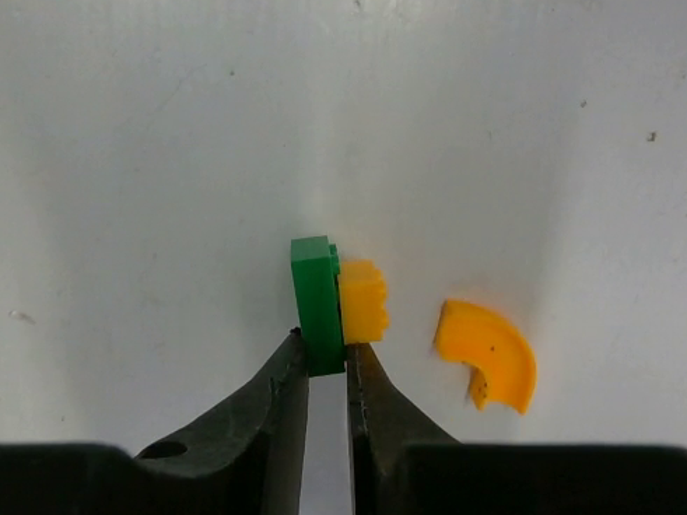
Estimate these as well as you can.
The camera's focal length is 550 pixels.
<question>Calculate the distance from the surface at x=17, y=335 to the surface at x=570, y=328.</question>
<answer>About 16 cm.</answer>
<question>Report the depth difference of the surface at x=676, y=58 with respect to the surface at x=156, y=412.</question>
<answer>About -2 cm.</answer>
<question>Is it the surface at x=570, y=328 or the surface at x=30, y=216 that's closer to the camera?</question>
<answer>The surface at x=30, y=216.</answer>
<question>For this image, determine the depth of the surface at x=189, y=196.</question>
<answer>About 14 cm.</answer>
